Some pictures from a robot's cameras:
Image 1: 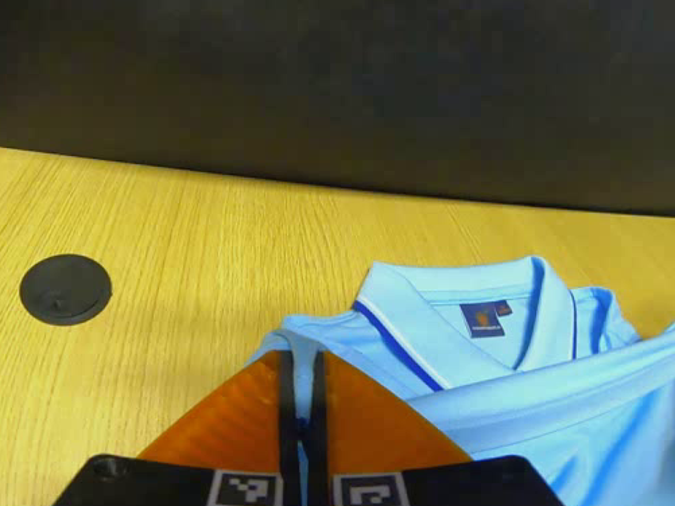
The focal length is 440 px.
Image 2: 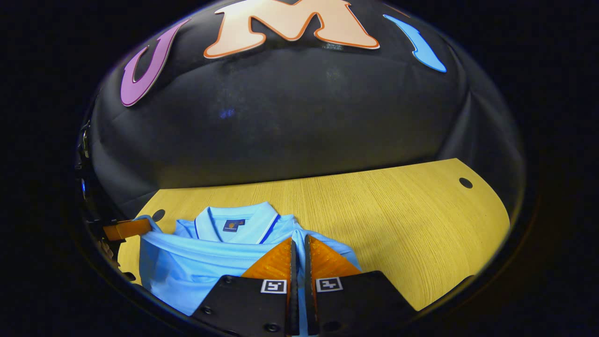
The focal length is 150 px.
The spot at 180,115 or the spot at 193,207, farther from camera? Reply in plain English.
The spot at 193,207, I'd say.
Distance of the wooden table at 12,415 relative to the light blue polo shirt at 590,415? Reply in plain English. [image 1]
It comes to 0.299m.
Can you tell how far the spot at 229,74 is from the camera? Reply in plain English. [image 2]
I'd estimate 0.192m.
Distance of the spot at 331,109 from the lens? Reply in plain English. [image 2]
I'd estimate 0.253m.
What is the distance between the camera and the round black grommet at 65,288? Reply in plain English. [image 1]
0.210m or so.
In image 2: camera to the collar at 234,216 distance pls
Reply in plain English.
About 0.260m.
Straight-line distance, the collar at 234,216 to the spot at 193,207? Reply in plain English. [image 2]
Roughly 0.121m in a straight line.
